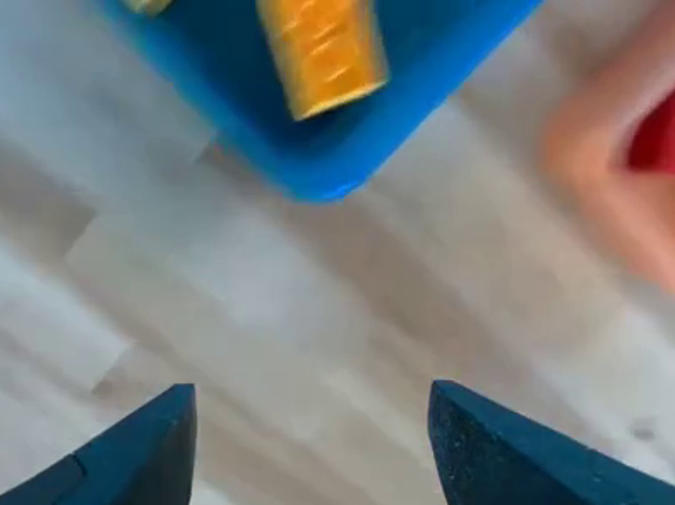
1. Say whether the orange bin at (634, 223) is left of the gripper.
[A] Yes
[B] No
B
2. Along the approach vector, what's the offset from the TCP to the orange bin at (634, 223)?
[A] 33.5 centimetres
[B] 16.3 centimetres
B
